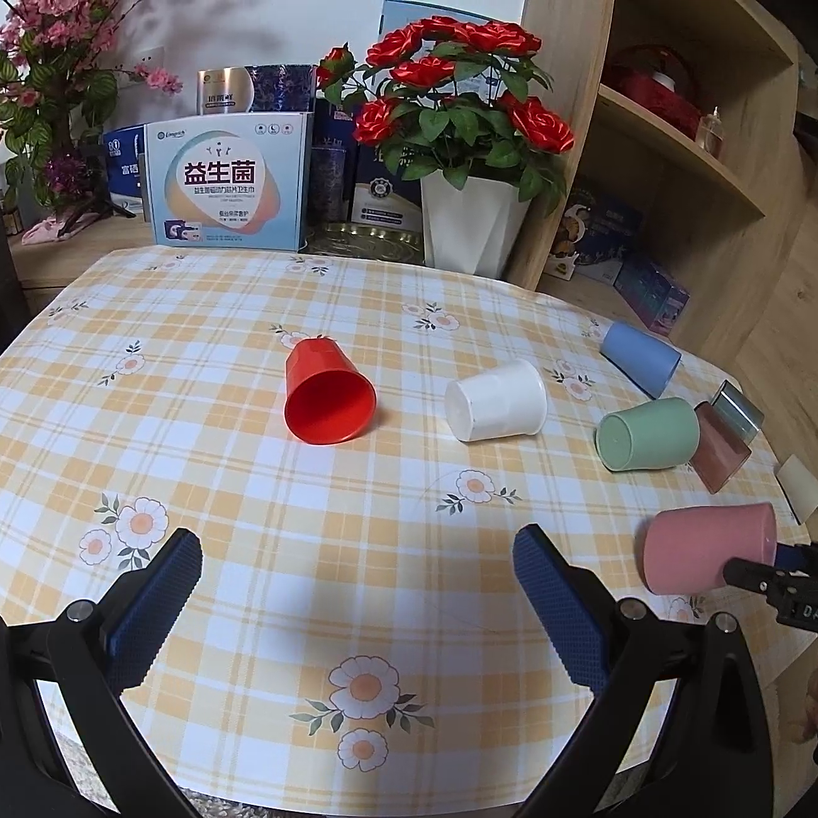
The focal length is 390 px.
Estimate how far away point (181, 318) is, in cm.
38.6
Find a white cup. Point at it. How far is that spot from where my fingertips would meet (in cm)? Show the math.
Where the fingertips would meet: at (354, 519), depth ≈ 13.1 cm
White cup: at (502, 401), depth ≈ 27.7 cm
Ahead = object depth - fingertip depth = 27.7 - 13.1 = 14.6 cm
Right of the fingertips ≈ 11.1 cm
Down from the fingertips ≈ -4.7 cm
Total distance = sqrt(ahead^2 + right^2 + down^2) = sqrt(14.6^2 + 11.1^2 + (-4.7)^2) = 18.9 cm
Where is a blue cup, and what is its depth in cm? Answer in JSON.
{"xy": [645, 359], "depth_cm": 38.4}
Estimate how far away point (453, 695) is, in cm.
17.5
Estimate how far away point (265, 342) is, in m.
0.370
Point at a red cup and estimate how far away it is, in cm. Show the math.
Position in the image: (331, 401)
Edges: (330, 339), (330, 443)
Size in the image = 443 - 339 = 104 px
Real size ≈ 8.0 cm
Depth = focal length * real size / size in the image = 390 * 8.0 / 104 = 30.0 cm
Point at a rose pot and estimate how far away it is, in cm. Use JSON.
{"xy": [470, 225], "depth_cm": 46.2}
